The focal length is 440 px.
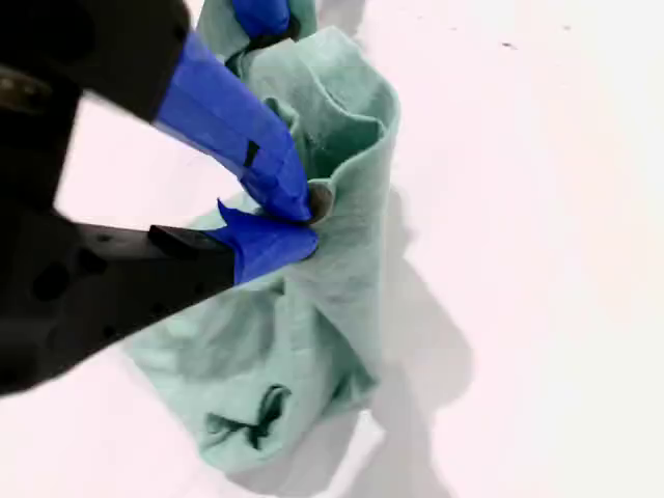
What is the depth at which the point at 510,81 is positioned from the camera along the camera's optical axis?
0.234 meters

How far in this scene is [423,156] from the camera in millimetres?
240

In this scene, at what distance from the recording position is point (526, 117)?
22.0 cm

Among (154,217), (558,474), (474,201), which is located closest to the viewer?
(558,474)

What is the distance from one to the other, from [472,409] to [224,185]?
221 millimetres

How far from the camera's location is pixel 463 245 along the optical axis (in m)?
0.207

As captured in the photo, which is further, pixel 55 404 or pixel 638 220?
pixel 55 404

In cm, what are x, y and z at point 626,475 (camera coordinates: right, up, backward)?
(8.6, -8.2, -14.6)

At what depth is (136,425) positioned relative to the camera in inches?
9.92

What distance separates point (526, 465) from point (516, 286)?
7.1 centimetres

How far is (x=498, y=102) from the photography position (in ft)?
0.762

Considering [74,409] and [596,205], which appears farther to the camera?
[74,409]

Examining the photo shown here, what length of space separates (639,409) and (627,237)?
0.224ft

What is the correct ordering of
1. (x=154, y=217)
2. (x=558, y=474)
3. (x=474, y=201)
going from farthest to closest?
(x=154, y=217)
(x=474, y=201)
(x=558, y=474)

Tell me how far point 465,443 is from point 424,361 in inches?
1.42

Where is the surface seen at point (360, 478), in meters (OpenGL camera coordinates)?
(0.002, -0.106, -0.184)

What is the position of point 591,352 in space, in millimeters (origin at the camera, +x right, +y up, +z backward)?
(86, -45, -165)

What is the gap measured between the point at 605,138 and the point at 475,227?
6.8cm

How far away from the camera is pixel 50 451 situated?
0.900 ft

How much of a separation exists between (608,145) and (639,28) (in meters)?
0.070

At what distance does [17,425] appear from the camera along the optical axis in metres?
0.299

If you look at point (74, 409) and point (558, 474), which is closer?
point (558, 474)

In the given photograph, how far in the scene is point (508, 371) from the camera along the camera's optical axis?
17.5 cm
